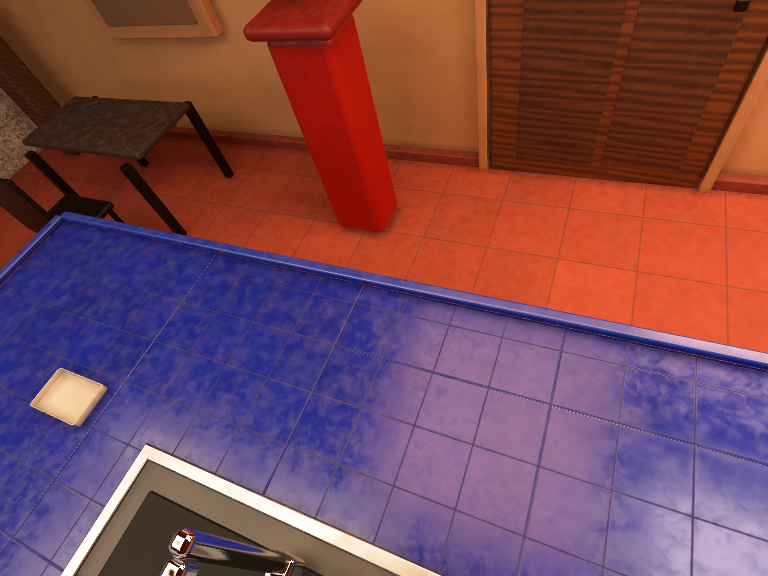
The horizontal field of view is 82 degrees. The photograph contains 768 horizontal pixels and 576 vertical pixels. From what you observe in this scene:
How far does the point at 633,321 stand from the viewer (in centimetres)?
219.6

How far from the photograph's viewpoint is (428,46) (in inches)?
100.93

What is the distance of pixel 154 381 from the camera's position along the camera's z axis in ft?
4.709

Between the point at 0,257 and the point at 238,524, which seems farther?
the point at 0,257

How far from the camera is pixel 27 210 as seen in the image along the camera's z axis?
2.515 m

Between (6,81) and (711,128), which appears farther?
(6,81)

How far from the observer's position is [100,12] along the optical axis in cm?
311.9

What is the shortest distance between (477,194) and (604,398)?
6.533ft

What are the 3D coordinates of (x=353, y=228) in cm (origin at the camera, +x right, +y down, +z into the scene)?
(-20.3, -39.6, 295.2)

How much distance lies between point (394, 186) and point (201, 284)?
1789mm

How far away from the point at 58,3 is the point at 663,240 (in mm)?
4514

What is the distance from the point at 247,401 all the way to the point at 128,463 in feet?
1.231

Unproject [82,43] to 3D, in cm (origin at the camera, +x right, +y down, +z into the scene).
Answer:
(-245.5, -199.1, 361.2)

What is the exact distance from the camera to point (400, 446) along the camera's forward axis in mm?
1162

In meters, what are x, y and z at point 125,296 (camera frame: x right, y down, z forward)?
(-0.985, 0.032, 1.689)

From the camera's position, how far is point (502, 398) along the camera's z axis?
46.56 inches

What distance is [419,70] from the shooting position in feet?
8.879

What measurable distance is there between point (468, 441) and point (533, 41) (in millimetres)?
2060

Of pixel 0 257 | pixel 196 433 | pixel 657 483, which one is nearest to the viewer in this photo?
pixel 657 483

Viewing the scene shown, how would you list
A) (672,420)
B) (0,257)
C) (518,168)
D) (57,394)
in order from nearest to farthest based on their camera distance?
1. (672,420)
2. (57,394)
3. (518,168)
4. (0,257)

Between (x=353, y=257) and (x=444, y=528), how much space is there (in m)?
1.951

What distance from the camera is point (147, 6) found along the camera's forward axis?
9.601 feet
